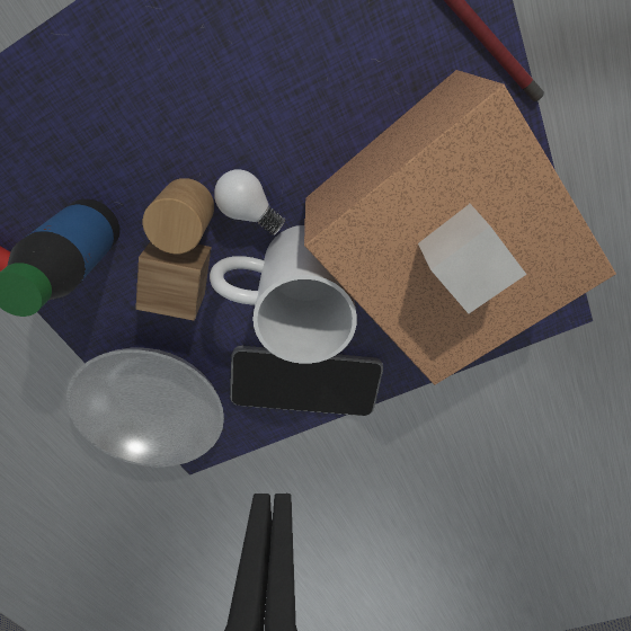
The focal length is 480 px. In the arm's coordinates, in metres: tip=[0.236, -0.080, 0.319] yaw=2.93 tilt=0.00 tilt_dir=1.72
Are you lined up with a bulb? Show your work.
Bulb: pixel (246, 201)
Where the gripper would land: (298, 183)
Error right in the picture: about -0.037 m
Error up in the picture: about -0.003 m
Picture right, in the arm's axes = (cos(yaw), sin(yaw)) = (cos(2.93), sin(2.93)) = (-0.978, 0.210)
Picture up, in the arm's axes = (-sin(yaw), cos(yaw)) = (-0.210, -0.978)
Move = error right * picture right + error up * picture up = -0.037 * (-0.978, 0.210) + (-0.003) * (-0.210, -0.978) = (0.037, -0.005) m
Goal = tip + move = (0.236, -0.080) + (0.037, -0.005) = (0.273, -0.085) m
Distance to move = sqrt(0.037^2 + (-0.005)^2) = 0.037 m
Lined up (within 0.02 m)? 0.037 >= 0.02, so no
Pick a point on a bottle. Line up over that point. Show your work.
Bottle: pixel (56, 256)
Where the gripper would land: (298, 183)
Error right in the picture: about -0.152 m
Error up in the picture: about -0.021 m
Picture right, in the arm's axes = (cos(yaw), sin(yaw)) = (cos(2.93), sin(2.93)) = (-0.978, 0.210)
Picture up, in the arm's axes = (-sin(yaw), cos(yaw)) = (-0.210, -0.978)
Move = error right * picture right + error up * picture up = -0.152 * (-0.978, 0.210) + (-0.021) * (-0.210, -0.978) = (0.153, -0.011) m
Goal = tip + move = (0.236, -0.080) + (0.153, -0.011) = (0.389, -0.091) m
Distance to move = sqrt(0.153^2 + (-0.011)^2) = 0.153 m
Already lined up (within 0.02 m)? 0.153 >= 0.02, so no
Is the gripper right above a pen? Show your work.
Pen: pixel (496, 47)
Where the gripper would land: (298, 183)
Error right in the picture: about 0.131 m
Error up in the picture: about 0.093 m
Picture right, in the arm's axes = (cos(yaw), sin(yaw)) = (cos(2.93), sin(2.93)) = (-0.978, 0.210)
Picture up, in the arm's axes = (-sin(yaw), cos(yaw)) = (-0.210, -0.978)
Move = error right * picture right + error up * picture up = 0.131 * (-0.978, 0.210) + 0.093 * (-0.210, -0.978) = (-0.148, -0.063) m
Goal = tip + move = (0.236, -0.080) + (-0.148, -0.063) = (0.088, -0.143) m
Distance to move = sqrt((-0.148)^2 + (-0.063)^2) = 0.161 m
Lined up (within 0.02 m)? 0.161 >= 0.02, so no
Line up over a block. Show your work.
Block: pixel (172, 281)
Where the gripper would land: (298, 183)
Error right in the picture: about -0.095 m
Error up in the picture: about -0.060 m
Picture right, in the arm's axes = (cos(yaw), sin(yaw)) = (cos(2.93), sin(2.93)) = (-0.978, 0.210)
Picture up, in the arm's axes = (-sin(yaw), cos(yaw)) = (-0.210, -0.978)
Move = error right * picture right + error up * picture up = -0.095 * (-0.978, 0.210) + (-0.060) * (-0.210, -0.978) = (0.106, 0.039) m
Goal = tip + move = (0.236, -0.080) + (0.106, 0.039) = (0.342, -0.041) m
Distance to move = sqrt(0.106^2 + 0.039^2) = 0.113 m
Already lined up (within 0.02 m)? 0.113 >= 0.02, so no
